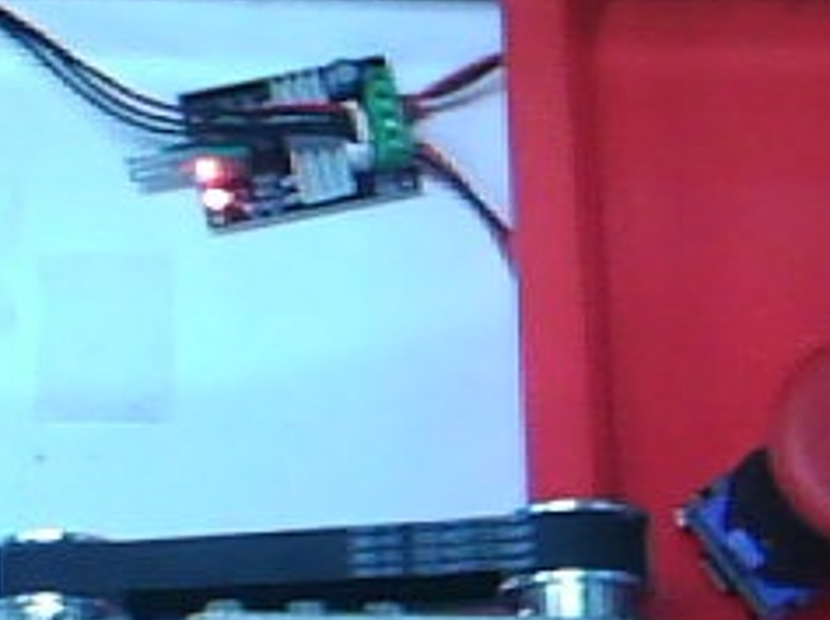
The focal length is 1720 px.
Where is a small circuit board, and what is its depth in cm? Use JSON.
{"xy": [253, 159], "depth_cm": 38.8}
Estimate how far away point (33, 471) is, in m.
0.373
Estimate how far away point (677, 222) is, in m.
0.380
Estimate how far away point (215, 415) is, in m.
0.376
